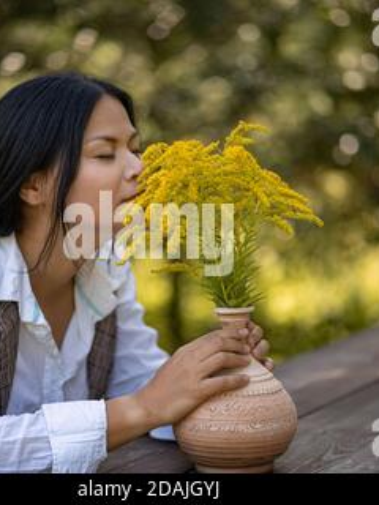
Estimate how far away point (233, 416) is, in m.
1.478
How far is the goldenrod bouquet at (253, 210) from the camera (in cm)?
143.7
